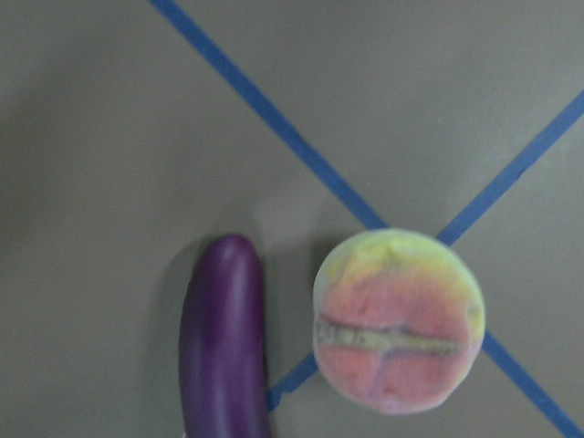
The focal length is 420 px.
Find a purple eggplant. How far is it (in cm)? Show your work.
Location: (222, 379)
Edge pixels: (180, 339), (263, 335)
Apparent size = √((263 − 180)² + (339 − 335)²) = 83 px
Actual size ≈ 4.5 cm
Distance from the camera = focal length × actual size ÷ apparent size = 420 × 4.5 ÷ 83 = 22.8 cm
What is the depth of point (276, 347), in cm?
24.6
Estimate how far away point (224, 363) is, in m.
0.219
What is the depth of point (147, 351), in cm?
24.0
